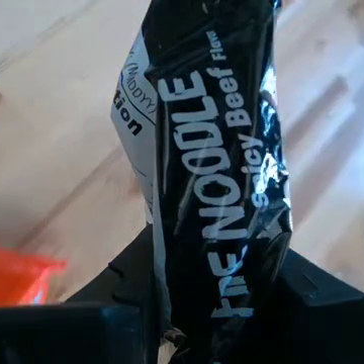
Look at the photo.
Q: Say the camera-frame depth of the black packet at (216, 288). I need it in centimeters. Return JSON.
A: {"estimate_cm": 6.4}
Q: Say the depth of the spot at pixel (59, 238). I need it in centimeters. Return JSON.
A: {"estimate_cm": 22.0}
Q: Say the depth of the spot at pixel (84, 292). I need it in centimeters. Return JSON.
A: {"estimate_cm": 6.3}
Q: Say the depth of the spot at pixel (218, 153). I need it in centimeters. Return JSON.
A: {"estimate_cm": 6.2}
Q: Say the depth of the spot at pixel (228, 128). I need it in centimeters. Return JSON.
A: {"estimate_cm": 6.2}
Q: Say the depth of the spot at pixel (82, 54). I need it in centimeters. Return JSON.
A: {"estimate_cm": 21.0}
